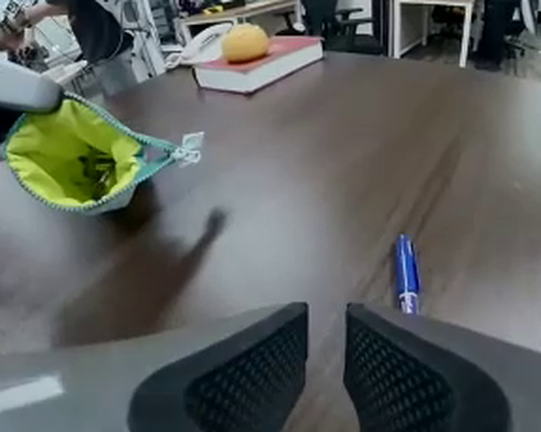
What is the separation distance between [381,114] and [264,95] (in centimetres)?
22.3

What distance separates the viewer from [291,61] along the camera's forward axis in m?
0.55

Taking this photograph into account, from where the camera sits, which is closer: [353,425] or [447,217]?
[353,425]

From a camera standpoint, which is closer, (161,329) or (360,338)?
(360,338)

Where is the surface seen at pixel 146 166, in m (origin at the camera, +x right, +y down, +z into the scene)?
(-0.101, -0.037, 0.224)

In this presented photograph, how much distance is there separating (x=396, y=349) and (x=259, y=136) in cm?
33.7

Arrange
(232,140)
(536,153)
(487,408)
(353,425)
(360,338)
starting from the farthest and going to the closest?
(232,140) > (536,153) > (353,425) > (360,338) > (487,408)

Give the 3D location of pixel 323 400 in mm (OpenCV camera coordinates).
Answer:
(26, 105, 148)

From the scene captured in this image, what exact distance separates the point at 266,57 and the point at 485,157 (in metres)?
0.44

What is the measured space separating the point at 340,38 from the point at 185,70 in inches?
67.27

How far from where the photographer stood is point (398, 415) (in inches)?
2.93

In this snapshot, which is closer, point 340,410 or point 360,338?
point 360,338

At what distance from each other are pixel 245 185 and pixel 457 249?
21.1 centimetres

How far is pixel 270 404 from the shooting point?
0.310ft

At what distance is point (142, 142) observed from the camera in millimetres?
224

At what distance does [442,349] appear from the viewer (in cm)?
6.8

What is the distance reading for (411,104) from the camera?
1.203ft

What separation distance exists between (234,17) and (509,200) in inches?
105.64

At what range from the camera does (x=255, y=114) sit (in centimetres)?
43.1

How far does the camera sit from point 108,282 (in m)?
0.24

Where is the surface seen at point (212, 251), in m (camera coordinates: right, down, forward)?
(-0.050, 0.031, 0.246)

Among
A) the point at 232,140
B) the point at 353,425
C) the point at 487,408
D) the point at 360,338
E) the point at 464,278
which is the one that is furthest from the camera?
the point at 232,140

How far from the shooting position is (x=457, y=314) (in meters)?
0.16
